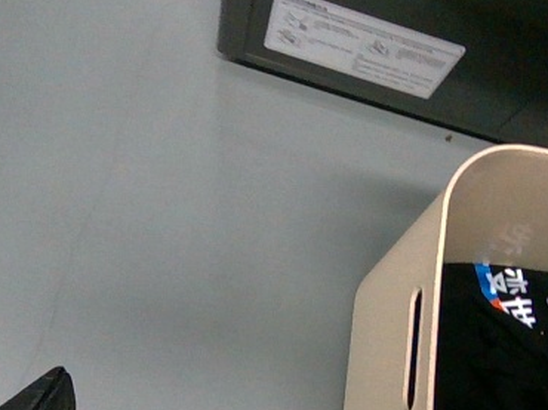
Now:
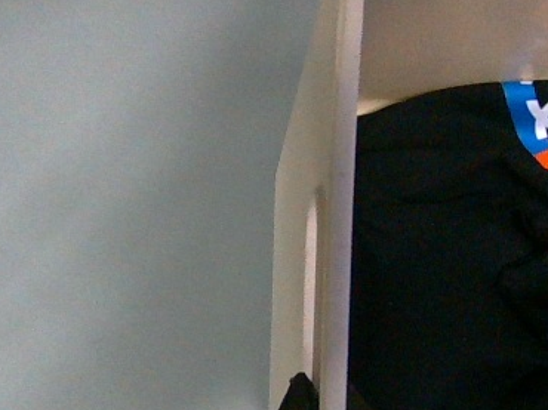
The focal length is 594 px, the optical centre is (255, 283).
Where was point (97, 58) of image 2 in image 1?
[252, 152]
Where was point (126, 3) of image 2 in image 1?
[279, 124]
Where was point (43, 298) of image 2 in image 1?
[181, 294]
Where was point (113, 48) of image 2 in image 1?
[264, 148]
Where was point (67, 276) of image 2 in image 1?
[201, 283]
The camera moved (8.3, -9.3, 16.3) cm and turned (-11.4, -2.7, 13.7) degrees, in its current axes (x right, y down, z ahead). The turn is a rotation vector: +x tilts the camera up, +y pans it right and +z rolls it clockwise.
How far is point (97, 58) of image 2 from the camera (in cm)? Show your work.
Match in image 1: (252, 152)
Lens distortion: small
With the camera's turn undone = (252, 152) rotated by (11.4, 2.7, -13.7) degrees = (233, 23)
Parallax in x = 233 - 97 = 136 px
Pixels from centre = 233 - 255 = -22 px
Depth = (focal length * move right - pixels from centre * move ahead) / parallax = (594 * 8.3 - (-22) * 16.3) / 136 = (4930.2 - (-358.6)) / 136 = 5288.8 / 136 = 38.9 cm
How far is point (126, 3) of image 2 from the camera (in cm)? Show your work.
Match in image 1: (279, 124)
Lens distortion: small
With the camera's turn undone = (279, 124) rotated by (11.4, 2.7, -13.7) degrees = (254, -16)
Parallax in x = 254 - 126 = 128 px
Pixels from centre = 254 - 255 = -1 px
Depth = (focal length * move right - pixels from centre * move ahead) / parallax = (594 * 8.3 - (-1) * 16.3) / 128 = (4930.2 - (-16.3)) / 128 = 4946.5 / 128 = 38.6 cm
